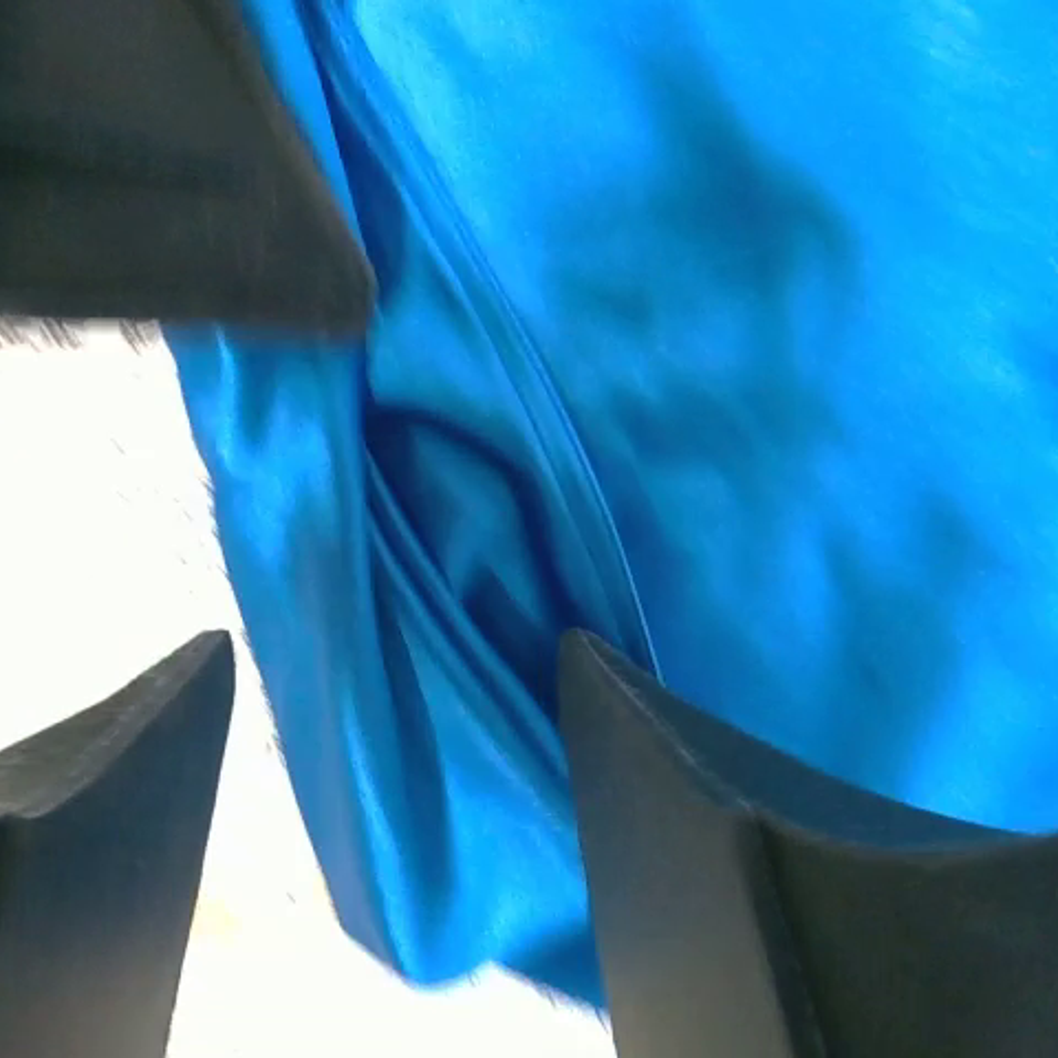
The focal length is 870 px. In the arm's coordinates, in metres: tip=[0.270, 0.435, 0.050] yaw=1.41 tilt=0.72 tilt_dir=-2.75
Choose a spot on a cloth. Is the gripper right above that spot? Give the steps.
Cloth: at (721, 384)
Where the gripper would land: (447, 604)
Error right in the image: about 0.046 m
Error up in the image: about 0.045 m
Image right, in the arm's axes = (cos(yaw), sin(yaw)) = (cos(1.41), sin(1.41)) = (0.160, 0.987)
Image up, in the arm's axes = (-sin(yaw), cos(yaw)) = (-0.987, 0.160)
Move = error right * image right + error up * image up = 0.046 * (0.160, 0.987) + 0.045 * (-0.987, 0.160) = (-0.037, 0.053) m
Goal = tip + move = (0.270, 0.435) + (-0.037, 0.053) = (0.233, 0.488) m
Length of the move = sqrt((-0.037)^2 + 0.053^2) = 0.065 m
Lined up (within 0.02 m)? 0.065 >= 0.02, so no
